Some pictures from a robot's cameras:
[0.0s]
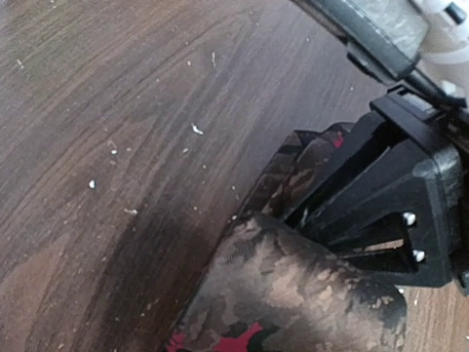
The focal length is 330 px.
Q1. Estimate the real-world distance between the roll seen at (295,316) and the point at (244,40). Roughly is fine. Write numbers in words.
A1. Two hundred fourteen millimetres.

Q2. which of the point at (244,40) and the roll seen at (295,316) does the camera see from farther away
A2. The point at (244,40).

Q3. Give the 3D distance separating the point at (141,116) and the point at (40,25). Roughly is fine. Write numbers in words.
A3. One hundred twelve millimetres.

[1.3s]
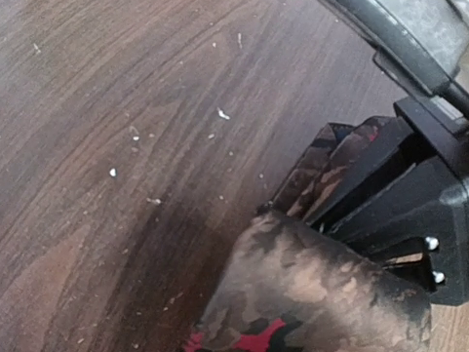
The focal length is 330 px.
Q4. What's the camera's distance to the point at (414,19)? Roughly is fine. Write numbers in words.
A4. Sixty-three millimetres.

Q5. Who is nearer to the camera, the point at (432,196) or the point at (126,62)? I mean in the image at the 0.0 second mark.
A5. The point at (432,196).

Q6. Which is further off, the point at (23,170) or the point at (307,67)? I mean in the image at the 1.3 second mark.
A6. The point at (307,67).

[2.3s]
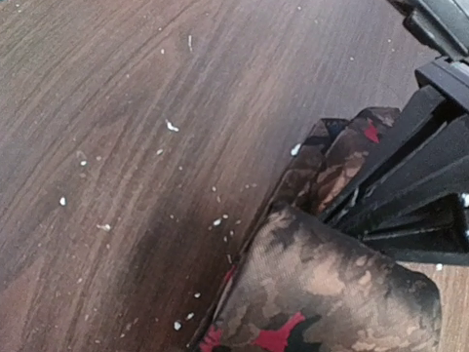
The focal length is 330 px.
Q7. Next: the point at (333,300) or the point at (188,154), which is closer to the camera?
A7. The point at (333,300).

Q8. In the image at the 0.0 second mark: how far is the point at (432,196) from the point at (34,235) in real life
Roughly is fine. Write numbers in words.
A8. One hundred sixty-four millimetres.

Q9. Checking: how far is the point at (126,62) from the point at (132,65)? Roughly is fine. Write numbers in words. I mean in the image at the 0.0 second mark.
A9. Five millimetres.

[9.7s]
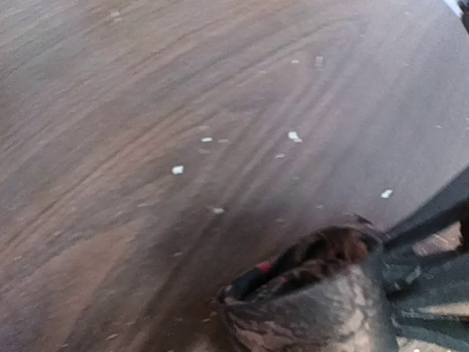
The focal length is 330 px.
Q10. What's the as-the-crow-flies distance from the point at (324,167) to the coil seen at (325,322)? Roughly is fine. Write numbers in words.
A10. One hundred ten millimetres.

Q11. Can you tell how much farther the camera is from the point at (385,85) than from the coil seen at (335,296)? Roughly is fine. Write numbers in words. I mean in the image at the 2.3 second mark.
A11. One hundred forty-two millimetres.

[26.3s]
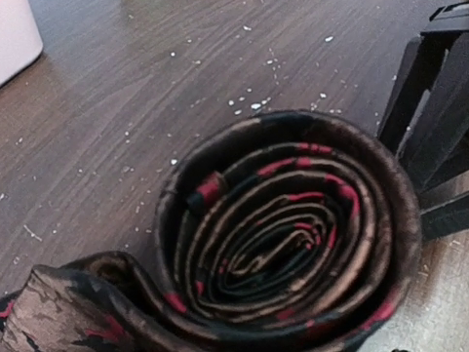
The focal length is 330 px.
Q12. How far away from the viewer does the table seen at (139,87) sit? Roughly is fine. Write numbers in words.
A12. Two hundred twenty millimetres.

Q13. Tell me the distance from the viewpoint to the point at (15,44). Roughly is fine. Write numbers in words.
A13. Two hundred thirty-four millimetres.

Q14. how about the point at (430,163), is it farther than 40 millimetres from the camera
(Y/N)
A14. Y.

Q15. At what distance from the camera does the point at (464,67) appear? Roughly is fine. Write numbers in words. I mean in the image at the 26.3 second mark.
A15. Seventy-one millimetres.

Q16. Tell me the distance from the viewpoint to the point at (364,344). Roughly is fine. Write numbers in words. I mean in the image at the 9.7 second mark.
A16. Seventy-eight millimetres.

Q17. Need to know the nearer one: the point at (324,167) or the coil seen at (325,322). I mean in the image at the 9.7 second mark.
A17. The coil seen at (325,322).

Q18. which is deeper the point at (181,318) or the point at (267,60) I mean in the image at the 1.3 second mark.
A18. The point at (267,60).

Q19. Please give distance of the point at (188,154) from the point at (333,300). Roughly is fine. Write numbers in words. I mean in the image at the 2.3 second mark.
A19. One hundred eight millimetres.

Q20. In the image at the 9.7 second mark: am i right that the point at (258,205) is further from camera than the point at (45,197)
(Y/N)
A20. Y.

